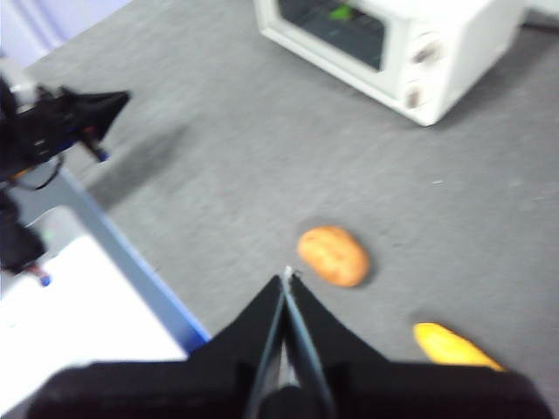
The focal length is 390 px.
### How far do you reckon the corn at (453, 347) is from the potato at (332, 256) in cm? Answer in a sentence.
I'd say 16.2 cm.

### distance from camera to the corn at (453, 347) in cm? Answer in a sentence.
That's 42.5 cm.

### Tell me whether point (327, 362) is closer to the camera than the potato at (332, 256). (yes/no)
Yes.

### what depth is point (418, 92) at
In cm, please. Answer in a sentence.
That's 54.3 cm.

